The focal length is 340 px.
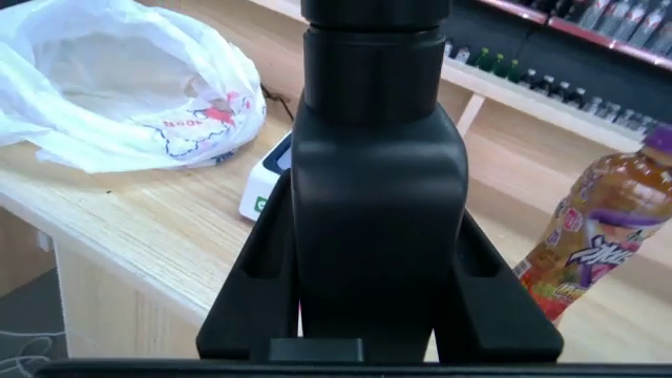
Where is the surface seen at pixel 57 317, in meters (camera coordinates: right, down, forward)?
(-0.895, 0.418, 1.115)

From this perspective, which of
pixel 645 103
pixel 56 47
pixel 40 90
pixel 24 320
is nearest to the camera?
pixel 40 90

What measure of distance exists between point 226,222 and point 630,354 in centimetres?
44.9

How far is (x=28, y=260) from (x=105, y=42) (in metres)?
1.045

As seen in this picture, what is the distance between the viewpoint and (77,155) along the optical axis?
0.326 meters

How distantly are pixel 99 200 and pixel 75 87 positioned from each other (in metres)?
0.223

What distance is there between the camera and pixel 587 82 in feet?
5.750

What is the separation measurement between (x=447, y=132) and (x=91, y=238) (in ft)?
1.035

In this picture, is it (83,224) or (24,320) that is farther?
(24,320)

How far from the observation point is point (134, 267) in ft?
0.913

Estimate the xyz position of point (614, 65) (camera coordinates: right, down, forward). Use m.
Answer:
(1.377, -0.604, 1.684)

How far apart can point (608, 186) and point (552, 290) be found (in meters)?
0.101

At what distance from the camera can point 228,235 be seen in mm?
338

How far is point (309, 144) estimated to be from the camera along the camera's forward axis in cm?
7.0

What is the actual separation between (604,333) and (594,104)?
1.659m

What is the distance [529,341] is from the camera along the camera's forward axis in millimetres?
65

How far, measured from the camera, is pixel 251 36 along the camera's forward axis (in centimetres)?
69.0

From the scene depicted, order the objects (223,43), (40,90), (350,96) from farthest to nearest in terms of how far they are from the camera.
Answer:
1. (223,43)
2. (40,90)
3. (350,96)

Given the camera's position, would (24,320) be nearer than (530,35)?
Yes

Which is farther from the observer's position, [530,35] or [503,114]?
[530,35]

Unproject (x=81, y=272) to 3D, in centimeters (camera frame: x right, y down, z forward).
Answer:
(-21.6, 7.2, 29.5)

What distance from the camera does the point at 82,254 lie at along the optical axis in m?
0.280

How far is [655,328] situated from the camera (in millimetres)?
421
